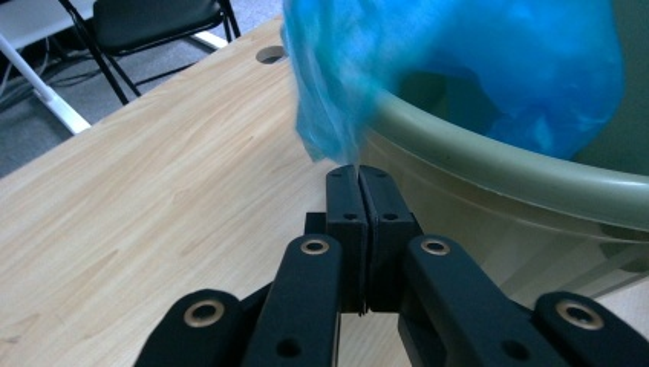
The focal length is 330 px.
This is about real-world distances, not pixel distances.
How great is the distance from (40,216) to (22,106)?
5.584 ft

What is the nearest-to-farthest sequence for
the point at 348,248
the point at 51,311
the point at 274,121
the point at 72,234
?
the point at 348,248 → the point at 51,311 → the point at 72,234 → the point at 274,121

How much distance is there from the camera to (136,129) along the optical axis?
0.409 m

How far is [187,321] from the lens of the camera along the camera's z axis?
55 millimetres

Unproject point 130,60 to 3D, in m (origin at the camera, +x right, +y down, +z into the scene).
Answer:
(-0.982, -0.628, 1.673)

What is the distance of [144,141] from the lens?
393 millimetres

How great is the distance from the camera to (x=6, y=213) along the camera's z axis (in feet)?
1.119

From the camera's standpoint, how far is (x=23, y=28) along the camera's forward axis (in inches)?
53.47

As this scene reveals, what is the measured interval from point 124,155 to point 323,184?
23.8 centimetres

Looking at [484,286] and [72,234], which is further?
[72,234]

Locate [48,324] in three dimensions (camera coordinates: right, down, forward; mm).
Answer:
(-222, 113, 266)

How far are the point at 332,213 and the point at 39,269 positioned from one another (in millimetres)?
343

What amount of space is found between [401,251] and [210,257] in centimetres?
24.6

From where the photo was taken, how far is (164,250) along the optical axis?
0.299 m

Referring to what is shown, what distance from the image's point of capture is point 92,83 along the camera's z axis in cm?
162.7

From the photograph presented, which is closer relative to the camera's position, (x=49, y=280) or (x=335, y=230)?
(x=335, y=230)

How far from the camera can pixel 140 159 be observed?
37.5cm
